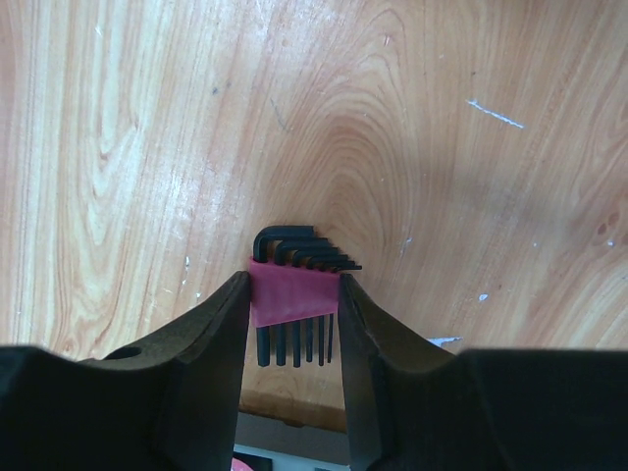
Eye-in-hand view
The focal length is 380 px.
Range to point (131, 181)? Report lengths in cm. 14.3 cm
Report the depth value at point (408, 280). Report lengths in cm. 15.2 cm
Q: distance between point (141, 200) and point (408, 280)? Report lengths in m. 0.108 m
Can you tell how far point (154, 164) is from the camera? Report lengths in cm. 14.0 cm
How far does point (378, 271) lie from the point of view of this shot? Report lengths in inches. 6.0 in
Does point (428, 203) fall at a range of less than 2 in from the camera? nope
